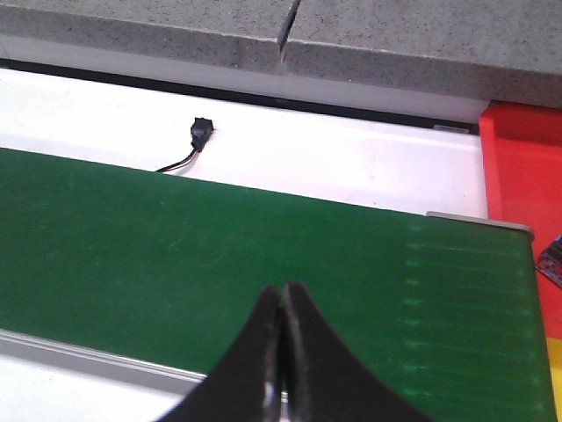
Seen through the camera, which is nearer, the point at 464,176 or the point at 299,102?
the point at 464,176

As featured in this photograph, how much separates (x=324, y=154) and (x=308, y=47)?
0.361 feet

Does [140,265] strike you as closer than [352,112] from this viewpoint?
Yes

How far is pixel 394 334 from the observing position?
0.281m

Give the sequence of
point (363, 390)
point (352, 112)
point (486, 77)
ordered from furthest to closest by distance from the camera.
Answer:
point (352, 112), point (486, 77), point (363, 390)

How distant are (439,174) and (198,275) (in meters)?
0.278

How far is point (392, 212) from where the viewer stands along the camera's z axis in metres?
0.337

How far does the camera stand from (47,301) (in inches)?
11.73

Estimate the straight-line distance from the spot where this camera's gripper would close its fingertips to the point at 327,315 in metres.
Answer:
0.181

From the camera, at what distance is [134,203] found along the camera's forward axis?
0.346m

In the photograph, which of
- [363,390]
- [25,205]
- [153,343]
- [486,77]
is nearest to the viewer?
[363,390]

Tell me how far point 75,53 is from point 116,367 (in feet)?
1.310

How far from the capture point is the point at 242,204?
34.4cm

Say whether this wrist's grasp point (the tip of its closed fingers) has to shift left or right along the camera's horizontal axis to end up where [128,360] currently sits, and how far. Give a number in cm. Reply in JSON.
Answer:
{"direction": "left", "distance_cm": 9.8}

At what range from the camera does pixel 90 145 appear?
0.480 m

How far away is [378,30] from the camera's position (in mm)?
444

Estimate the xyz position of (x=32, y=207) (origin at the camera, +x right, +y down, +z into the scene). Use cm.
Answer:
(-19.5, 0.5, 34.6)

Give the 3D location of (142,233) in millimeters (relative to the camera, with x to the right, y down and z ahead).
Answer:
(-103, 25, 329)

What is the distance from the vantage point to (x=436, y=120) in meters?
0.493

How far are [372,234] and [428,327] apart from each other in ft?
0.249

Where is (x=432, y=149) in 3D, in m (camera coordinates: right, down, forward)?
(0.168, -0.055, 0.472)

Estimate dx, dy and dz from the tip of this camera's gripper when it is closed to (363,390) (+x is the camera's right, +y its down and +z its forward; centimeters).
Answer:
(1.0, -0.3, -5.0)

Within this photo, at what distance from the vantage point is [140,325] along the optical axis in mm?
287

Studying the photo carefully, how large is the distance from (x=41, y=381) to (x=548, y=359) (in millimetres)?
356

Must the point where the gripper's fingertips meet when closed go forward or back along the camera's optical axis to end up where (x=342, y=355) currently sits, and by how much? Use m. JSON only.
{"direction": "back", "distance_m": 0.038}

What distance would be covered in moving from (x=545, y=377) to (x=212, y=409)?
0.911ft

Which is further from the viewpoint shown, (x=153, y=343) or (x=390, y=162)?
(x=390, y=162)
